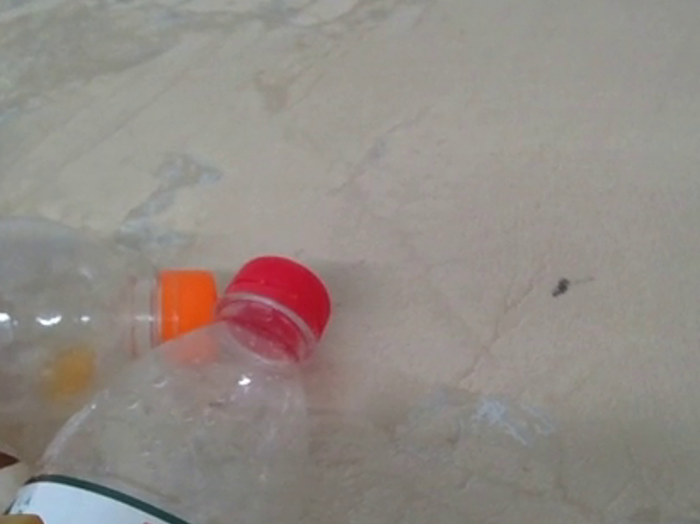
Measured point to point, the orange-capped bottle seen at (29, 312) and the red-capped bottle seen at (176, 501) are 9.7 cm apart.
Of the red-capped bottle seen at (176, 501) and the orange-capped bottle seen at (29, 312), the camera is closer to the red-capped bottle.
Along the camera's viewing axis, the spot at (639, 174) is 25.9 cm out.
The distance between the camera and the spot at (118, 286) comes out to 22.1 cm.
